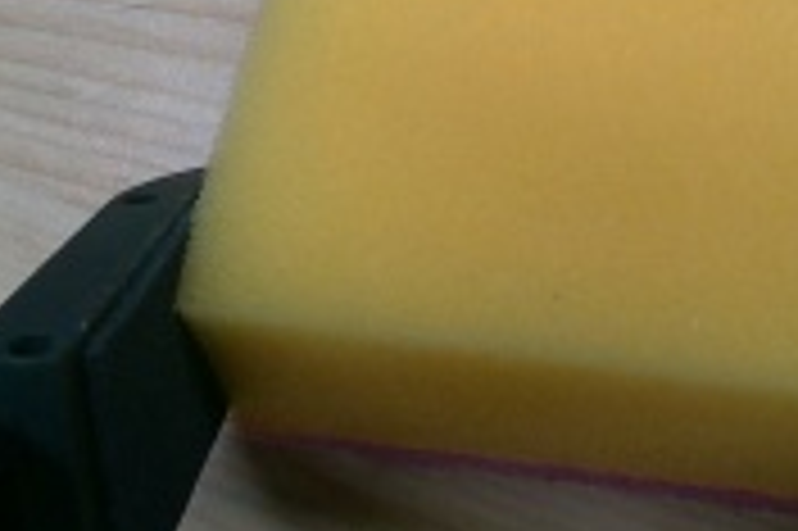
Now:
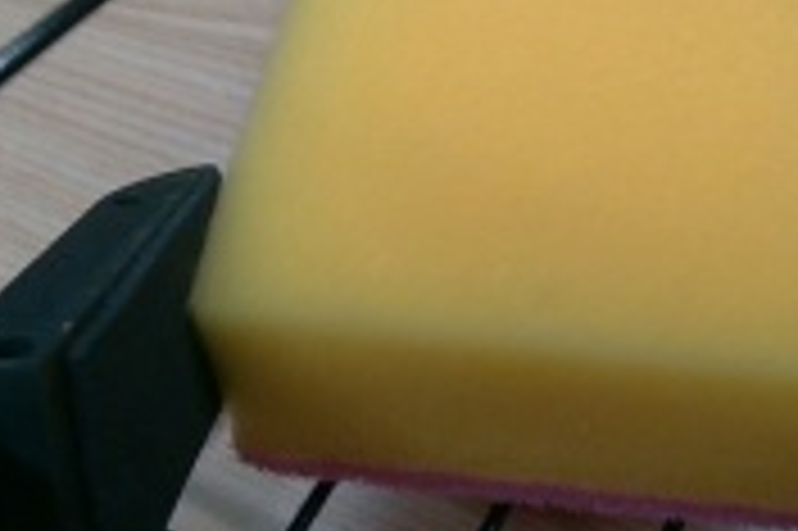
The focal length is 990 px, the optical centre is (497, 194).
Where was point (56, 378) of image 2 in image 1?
on the gripper
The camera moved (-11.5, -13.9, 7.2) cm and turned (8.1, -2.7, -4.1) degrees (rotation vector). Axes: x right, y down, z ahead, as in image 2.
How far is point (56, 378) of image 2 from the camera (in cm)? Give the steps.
In image 1: it moves with the camera, so can't triangulate
Estimated depth ~ 6.3 cm
